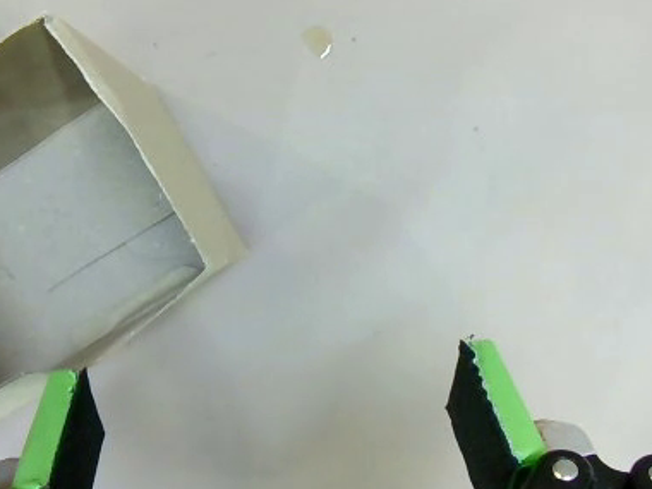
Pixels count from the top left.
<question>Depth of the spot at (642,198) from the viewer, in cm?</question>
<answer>Approx. 23.9 cm</answer>
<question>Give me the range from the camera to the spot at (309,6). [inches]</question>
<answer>Approx. 9.4 in</answer>
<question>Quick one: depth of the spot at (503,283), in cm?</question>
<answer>Approx. 23.9 cm</answer>
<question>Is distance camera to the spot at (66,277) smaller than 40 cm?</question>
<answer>Yep</answer>
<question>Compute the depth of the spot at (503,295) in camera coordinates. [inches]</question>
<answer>Approx. 9.4 in</answer>
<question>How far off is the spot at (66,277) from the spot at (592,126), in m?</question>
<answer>Approx. 0.225 m</answer>
